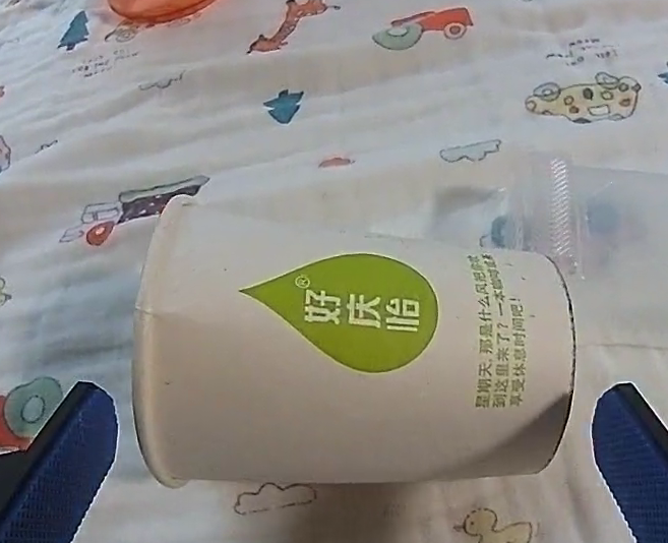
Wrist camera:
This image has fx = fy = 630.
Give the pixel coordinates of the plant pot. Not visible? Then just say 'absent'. absent
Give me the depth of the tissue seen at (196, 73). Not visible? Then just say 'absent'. absent
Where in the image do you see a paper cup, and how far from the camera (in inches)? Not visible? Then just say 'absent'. (352, 364), 4.4 inches
